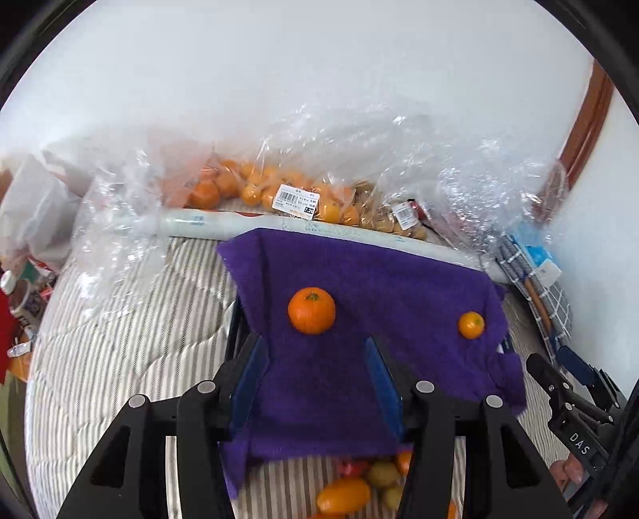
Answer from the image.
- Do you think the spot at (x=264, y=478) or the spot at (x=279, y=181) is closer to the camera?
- The spot at (x=264, y=478).
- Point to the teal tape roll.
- Teal tape roll not visible.
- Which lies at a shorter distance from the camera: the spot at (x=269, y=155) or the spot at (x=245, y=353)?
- The spot at (x=245, y=353).
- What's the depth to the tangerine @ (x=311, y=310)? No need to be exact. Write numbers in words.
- Twenty-one centimetres.
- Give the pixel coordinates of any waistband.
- Not found.
